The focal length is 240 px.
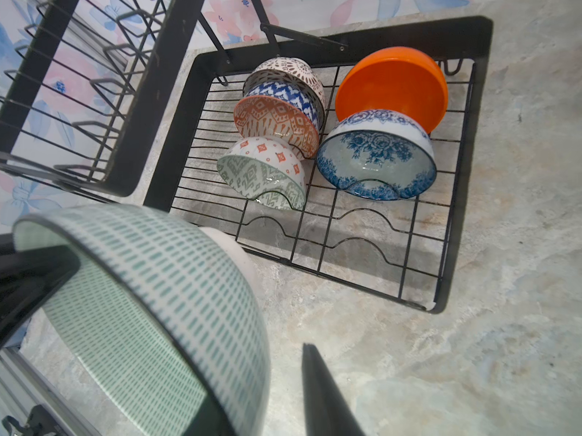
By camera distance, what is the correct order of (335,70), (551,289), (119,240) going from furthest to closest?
1. (335,70)
2. (551,289)
3. (119,240)

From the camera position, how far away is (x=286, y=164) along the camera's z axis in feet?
0.89

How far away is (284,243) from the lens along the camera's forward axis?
0.35 metres

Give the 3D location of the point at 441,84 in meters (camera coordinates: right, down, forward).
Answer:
(0.143, -0.120, 0.244)

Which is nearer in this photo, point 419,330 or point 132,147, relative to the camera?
point 132,147

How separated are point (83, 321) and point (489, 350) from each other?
33.8 centimetres

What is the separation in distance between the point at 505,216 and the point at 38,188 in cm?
85.4

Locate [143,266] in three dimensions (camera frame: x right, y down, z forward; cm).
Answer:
(-3.8, 1.1, 6.0)

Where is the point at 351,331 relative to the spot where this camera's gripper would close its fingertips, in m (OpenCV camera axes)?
(0.076, 0.077, 0.205)

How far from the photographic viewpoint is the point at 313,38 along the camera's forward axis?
33.5 cm

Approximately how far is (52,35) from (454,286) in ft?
1.59

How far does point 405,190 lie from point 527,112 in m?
0.16

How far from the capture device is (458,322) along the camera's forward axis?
0.878 feet

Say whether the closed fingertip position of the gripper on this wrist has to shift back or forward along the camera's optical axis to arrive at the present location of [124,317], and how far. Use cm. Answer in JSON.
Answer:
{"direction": "forward", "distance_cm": 3.1}

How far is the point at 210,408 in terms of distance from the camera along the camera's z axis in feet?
0.20

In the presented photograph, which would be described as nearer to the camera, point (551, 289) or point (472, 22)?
point (551, 289)

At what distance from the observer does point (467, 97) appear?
11.38 inches

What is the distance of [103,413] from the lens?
1.284 ft

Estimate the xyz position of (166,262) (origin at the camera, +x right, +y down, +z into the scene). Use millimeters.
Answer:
(-35, 12, 66)

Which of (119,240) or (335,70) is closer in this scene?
(119,240)

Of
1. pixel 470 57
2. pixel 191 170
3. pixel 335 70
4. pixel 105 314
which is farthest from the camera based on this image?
pixel 191 170

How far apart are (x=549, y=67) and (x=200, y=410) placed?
0.44 metres

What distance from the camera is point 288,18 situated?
0.43m

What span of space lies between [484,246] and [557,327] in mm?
84

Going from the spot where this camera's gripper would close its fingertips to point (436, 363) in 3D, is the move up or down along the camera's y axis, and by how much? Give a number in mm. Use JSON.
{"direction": "down", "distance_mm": 92}

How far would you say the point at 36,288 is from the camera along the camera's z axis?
0.311ft

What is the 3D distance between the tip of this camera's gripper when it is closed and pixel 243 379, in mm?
31
